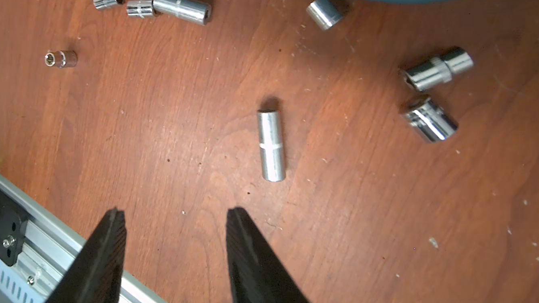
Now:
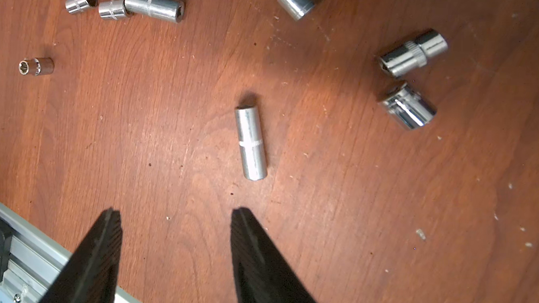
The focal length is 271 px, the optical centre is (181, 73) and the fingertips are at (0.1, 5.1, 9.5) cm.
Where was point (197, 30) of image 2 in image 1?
[222, 33]
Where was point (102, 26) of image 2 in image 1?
[128, 24]
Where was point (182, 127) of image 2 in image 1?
[203, 126]
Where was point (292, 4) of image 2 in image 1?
[321, 14]
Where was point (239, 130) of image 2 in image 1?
[260, 133]
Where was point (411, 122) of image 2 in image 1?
[432, 135]
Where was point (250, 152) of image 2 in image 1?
[270, 154]
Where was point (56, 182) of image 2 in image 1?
[74, 171]
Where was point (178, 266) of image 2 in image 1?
[192, 258]
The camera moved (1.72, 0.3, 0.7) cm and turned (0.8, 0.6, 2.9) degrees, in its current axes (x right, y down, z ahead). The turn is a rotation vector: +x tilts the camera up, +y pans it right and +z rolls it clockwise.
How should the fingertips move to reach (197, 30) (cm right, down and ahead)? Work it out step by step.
Match in image 1: (222, 33)
Lens distortion: small
Without the rotation = (222, 33) rotated by (-0.8, -0.6, -2.9) degrees = (217, 35)
Parallax in x = 217 − 197 = 20 px
Pixels from centre = 217 − 181 = 36 px
Depth = (focal length × move right − pixels from centre × move ahead) / parallax = (271 × 1.72 − 36 × 0.7) / 20 = (466.12 − 25.2) / 20 = 440.92 / 20 = 22.0 cm
Right of the camera ≈ 1.3 cm
Down from the camera ≈ -3.3 cm
From the fingertips = (right, down, depth) − fingertips = (1.3, -3.3, 22.0) − (0.1, 5.1, 9.5) = (1.2, -8.4, 12.5) cm
If I closed now, would that point be between the fingertips? no
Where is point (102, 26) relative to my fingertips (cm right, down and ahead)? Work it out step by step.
Match in image 1: (128, 24)
Lens distortion: small
Without the rotation = (128, 24) rotated by (-0.8, -0.6, -2.9) degrees = (123, 31)
Parallax in x = 123 − 102 = 21 px
Pixels from centre = 123 − 181 = -58 px
Depth = (focal length × move right − pixels from centre × move ahead) / parallax = (271 × 1.72 − (-58) × 0.7) / 21 = (466.12 − (-40.6)) / 21 = 506.72 / 21 = 24.1 cm
Right of the camera ≈ -7.0 cm
Down from the camera ≈ -3.9 cm
From the fingertips = (right, down, depth) − fingertips = (-7.0, -3.9, 24.1) − (0.1, 5.1, 9.5) = (-7.1, -9.0, 14.6) cm
If I closed now, would that point be between the fingertips? no
